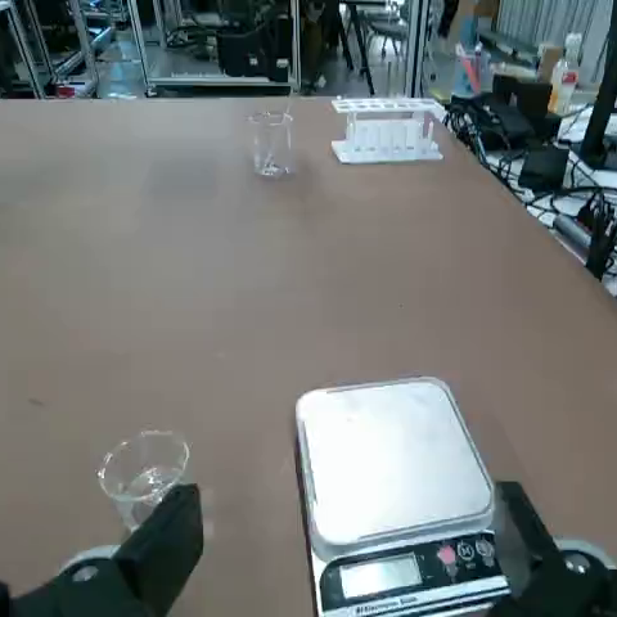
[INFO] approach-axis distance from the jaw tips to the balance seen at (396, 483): 9 inches
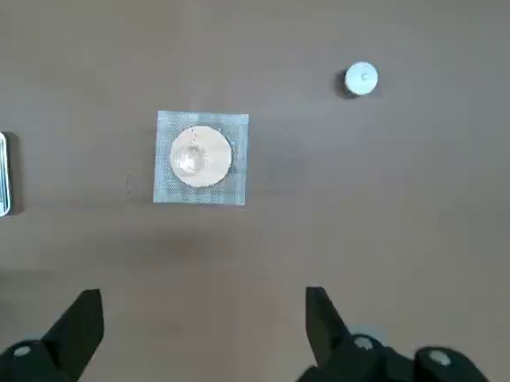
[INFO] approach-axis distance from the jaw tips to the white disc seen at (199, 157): 12 inches
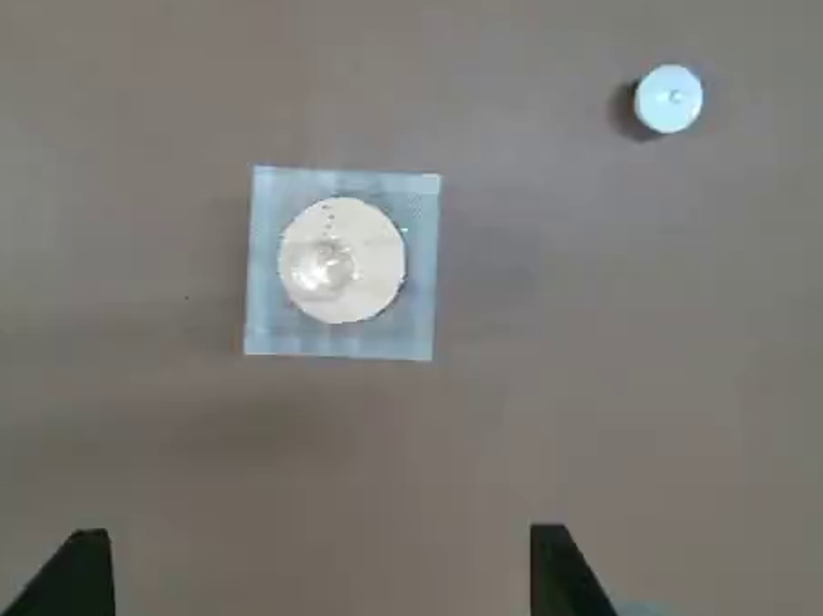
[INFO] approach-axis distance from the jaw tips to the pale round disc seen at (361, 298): 12 inches
